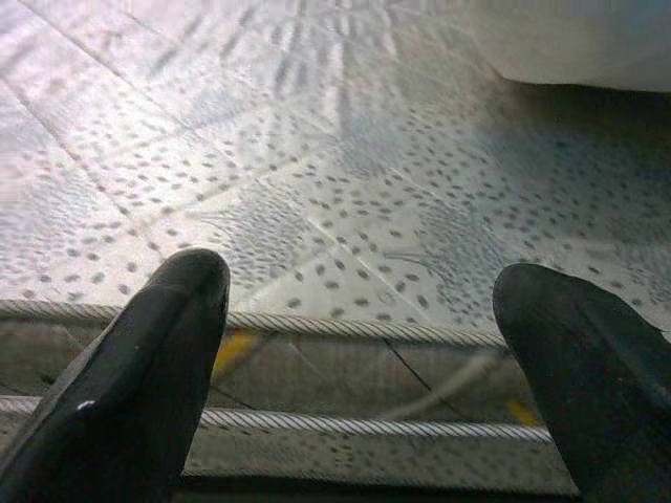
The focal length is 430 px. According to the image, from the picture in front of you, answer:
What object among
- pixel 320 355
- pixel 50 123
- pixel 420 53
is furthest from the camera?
pixel 420 53

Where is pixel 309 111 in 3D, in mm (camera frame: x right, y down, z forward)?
(-36, -145, 443)

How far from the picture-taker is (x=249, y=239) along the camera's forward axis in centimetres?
30.5

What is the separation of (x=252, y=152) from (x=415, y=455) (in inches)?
11.27

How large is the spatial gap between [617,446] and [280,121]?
1.338 ft

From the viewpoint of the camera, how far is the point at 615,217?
363 millimetres

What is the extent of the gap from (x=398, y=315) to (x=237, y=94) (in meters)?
0.320

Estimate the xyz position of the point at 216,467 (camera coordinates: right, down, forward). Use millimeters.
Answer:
(-110, 186, 365)

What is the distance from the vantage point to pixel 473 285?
0.289 meters

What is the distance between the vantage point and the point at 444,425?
0.924ft

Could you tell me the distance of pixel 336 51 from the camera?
562 mm

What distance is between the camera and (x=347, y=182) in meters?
0.359

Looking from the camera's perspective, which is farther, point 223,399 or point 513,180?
point 513,180

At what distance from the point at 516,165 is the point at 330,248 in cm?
21.6

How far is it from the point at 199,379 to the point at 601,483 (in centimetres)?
7.1

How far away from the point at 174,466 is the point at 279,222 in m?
0.253

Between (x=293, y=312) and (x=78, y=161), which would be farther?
(x=78, y=161)

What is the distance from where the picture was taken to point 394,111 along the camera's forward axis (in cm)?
45.8

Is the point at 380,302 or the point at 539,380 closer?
the point at 539,380

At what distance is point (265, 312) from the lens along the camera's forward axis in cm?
26.3

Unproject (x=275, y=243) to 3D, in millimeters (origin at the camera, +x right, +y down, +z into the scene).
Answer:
(-49, -6, 304)

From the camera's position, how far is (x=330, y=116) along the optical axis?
437 mm

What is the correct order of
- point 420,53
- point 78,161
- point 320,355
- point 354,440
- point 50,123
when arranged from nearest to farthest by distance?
1. point 320,355
2. point 354,440
3. point 78,161
4. point 50,123
5. point 420,53
